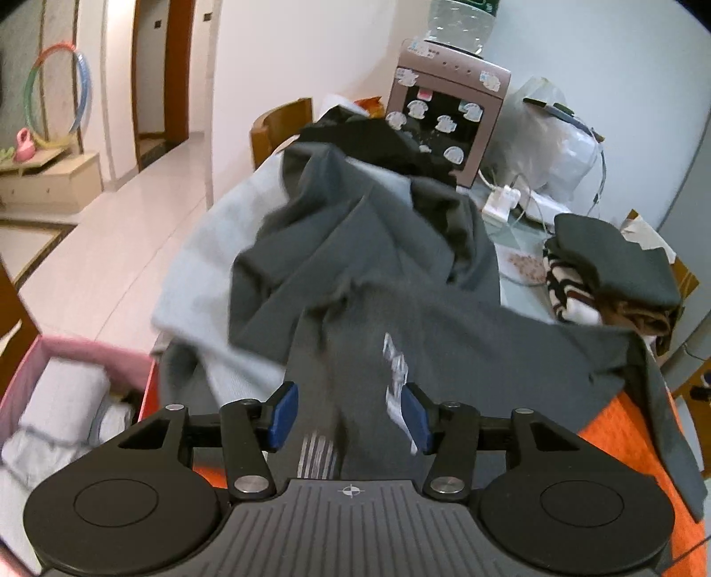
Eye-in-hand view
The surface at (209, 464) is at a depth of 0.203 meters.
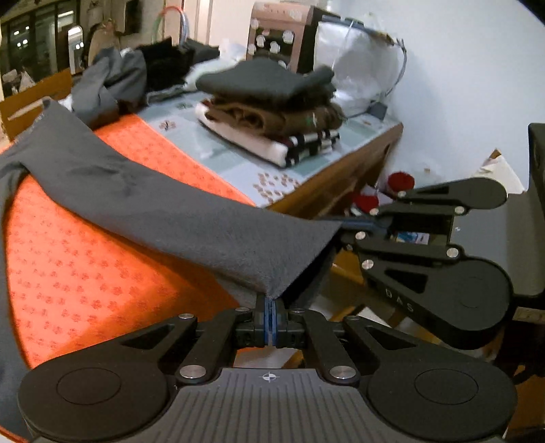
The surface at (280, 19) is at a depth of 0.690 meters.
